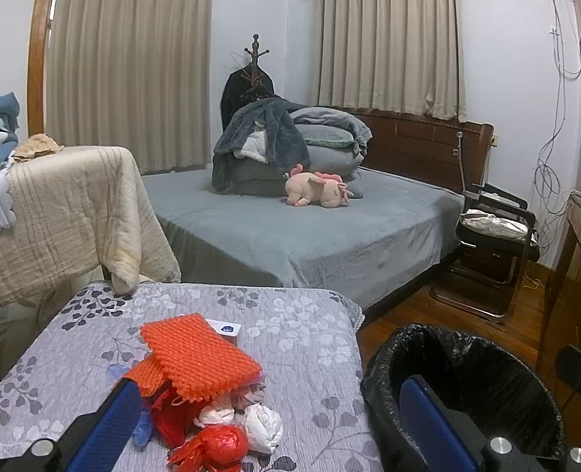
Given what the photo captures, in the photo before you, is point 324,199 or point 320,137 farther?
point 320,137

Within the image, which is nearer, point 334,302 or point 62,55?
point 334,302

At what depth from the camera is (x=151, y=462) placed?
271 mm

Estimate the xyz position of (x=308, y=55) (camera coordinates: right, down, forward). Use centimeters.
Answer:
(21.3, -196.2, 309.7)

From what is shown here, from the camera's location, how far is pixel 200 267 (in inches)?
45.89

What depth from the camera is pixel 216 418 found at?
0.31 meters

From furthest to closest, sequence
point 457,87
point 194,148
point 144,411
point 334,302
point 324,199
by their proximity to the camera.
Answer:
1. point 194,148
2. point 457,87
3. point 324,199
4. point 334,302
5. point 144,411

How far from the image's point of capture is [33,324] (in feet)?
3.86

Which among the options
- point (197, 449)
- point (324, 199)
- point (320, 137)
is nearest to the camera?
point (197, 449)

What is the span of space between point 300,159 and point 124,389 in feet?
5.24

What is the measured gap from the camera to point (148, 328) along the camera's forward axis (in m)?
0.38

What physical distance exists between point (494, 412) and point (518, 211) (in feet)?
4.04

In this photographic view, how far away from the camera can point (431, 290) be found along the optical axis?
1738 mm

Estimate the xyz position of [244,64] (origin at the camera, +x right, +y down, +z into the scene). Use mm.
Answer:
(-440, -1785, 2959)

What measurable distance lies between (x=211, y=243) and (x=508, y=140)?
2304mm

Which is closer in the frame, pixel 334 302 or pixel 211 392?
pixel 211 392

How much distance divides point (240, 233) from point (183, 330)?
0.70m

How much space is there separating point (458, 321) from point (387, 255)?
1.956 ft

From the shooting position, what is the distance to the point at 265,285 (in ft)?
2.92

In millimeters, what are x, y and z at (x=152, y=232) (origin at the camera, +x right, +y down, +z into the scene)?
(-344, -16, 755)

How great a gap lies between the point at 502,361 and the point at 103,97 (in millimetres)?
2806

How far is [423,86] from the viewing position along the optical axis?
233.9cm

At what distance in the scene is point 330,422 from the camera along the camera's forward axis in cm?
35.1
